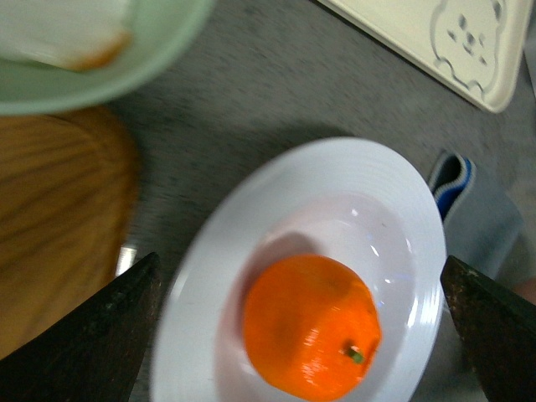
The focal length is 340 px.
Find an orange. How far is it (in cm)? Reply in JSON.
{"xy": [311, 327], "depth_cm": 14.3}
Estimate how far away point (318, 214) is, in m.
0.177
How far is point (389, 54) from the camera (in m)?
0.229
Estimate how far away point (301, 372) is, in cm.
14.3
